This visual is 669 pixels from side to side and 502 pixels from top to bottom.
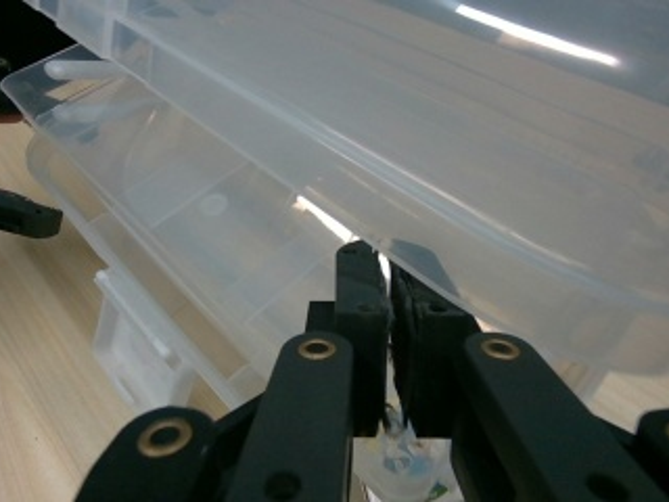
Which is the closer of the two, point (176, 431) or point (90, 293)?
point (176, 431)

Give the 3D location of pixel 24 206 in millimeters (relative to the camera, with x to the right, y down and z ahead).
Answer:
(-176, -26, 260)

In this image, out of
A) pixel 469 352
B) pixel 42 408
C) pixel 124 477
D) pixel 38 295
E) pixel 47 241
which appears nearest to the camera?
pixel 124 477

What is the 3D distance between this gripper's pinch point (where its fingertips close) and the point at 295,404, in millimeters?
55

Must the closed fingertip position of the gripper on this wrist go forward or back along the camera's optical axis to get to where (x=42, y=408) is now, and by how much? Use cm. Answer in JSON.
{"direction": "forward", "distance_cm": 16.7}

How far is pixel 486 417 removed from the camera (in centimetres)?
6.5

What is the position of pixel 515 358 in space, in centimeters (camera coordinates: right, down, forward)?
(2.8, 1.7, 7.1)

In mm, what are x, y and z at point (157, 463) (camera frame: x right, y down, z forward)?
(-21, 25, 54)

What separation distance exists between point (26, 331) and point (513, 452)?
1.154 ft

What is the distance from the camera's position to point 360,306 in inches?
3.28

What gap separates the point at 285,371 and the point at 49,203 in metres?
0.403

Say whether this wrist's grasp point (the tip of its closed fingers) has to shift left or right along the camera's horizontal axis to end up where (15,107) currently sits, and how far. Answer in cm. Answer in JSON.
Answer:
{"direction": "left", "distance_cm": 22.4}

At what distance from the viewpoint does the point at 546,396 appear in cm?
6.2

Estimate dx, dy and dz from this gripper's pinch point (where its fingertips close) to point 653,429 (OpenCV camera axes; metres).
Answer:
(0.031, 0.017, -0.054)

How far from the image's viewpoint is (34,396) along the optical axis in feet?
0.936

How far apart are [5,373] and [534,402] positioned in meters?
0.343

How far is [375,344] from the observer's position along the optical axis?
81 mm

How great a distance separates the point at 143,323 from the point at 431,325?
0.492 feet

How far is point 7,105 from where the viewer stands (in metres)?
0.303

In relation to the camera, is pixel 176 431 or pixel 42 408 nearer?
pixel 176 431

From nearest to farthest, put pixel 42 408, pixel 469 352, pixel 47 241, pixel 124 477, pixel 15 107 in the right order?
1. pixel 124 477
2. pixel 469 352
3. pixel 42 408
4. pixel 15 107
5. pixel 47 241

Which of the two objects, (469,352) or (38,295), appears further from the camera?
(38,295)

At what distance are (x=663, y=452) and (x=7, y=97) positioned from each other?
0.375 meters

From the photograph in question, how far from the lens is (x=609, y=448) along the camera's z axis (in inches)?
2.06

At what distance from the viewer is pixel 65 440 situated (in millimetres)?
267

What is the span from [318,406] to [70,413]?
0.278 m

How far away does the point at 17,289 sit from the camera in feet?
1.112
